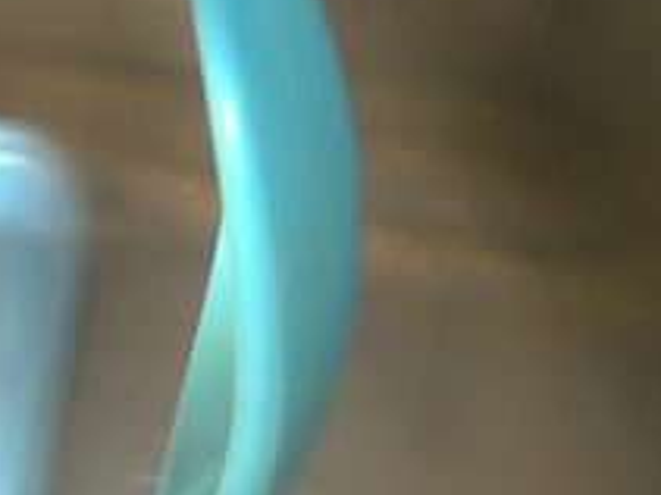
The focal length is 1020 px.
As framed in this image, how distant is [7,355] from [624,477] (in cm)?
19.5

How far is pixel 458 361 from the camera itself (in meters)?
0.33

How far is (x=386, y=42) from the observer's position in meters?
0.34

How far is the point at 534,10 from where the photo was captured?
1.142ft

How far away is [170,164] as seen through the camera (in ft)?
1.06

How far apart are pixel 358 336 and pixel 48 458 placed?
4.13 inches

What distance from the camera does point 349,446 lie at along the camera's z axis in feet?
1.05

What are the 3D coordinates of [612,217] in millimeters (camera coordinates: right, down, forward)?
(88, -9, 343)

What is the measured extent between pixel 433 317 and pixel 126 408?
0.10 metres

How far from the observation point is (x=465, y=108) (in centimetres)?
34.0

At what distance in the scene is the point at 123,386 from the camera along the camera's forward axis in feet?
1.02

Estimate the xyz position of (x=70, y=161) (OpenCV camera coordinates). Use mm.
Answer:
(-84, -28, 317)

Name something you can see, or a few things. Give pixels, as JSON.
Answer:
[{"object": "pale blue spoon", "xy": [252, 236]}]

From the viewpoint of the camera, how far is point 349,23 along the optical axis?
338 mm

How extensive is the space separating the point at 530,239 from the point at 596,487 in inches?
3.12
